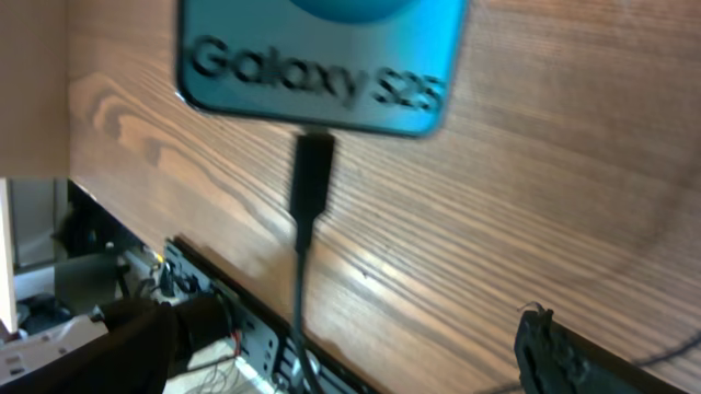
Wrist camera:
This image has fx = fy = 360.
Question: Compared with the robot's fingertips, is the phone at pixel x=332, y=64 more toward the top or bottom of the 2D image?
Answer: The phone at pixel x=332, y=64 is nearer the top of the 2D image than the robot's fingertips.

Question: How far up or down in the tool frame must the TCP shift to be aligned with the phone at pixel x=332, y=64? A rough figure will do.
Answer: The TCP, moving up or down in the end effector's frame to center on the phone at pixel x=332, y=64, needs to go 0.06 m up.

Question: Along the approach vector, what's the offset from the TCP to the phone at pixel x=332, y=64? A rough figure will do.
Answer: Depth-wise, along the approach, the phone at pixel x=332, y=64 lies in front of the fingers by 0.02 m.

